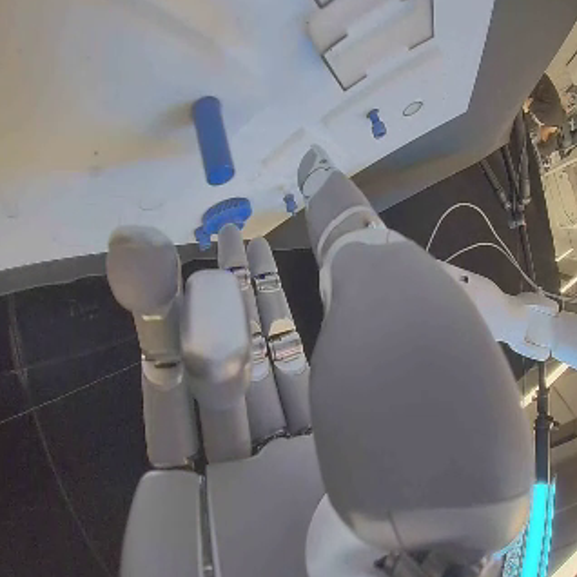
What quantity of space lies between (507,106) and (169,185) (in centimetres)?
47.5

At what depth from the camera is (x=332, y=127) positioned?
0.201 m

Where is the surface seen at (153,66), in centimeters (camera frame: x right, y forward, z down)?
(-7.1, 9.5, -8.7)

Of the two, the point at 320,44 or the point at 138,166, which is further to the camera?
the point at 138,166

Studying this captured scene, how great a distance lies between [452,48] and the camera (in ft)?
0.423

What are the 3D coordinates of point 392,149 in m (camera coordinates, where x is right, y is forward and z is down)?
(0.139, 0.294, -0.155)

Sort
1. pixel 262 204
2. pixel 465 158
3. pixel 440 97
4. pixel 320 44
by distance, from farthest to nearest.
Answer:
pixel 465 158
pixel 262 204
pixel 440 97
pixel 320 44

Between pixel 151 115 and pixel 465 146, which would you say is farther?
pixel 465 146

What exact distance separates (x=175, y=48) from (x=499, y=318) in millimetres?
520

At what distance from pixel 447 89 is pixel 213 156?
236 millimetres

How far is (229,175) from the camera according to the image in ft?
0.405

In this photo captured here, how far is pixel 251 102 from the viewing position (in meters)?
0.147

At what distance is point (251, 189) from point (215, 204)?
0.042 m

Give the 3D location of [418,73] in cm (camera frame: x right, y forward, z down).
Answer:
(10.1, 15.3, -14.5)

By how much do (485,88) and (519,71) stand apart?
0.055m

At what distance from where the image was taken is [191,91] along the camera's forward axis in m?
0.120

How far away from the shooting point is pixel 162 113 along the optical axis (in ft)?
0.408

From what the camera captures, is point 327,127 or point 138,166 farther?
point 327,127

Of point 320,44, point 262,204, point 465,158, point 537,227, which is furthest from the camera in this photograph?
point 537,227

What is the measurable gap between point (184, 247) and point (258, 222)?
115mm

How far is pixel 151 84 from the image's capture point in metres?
0.104

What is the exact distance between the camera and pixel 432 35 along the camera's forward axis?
0.321 ft

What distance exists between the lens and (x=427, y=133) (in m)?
0.275
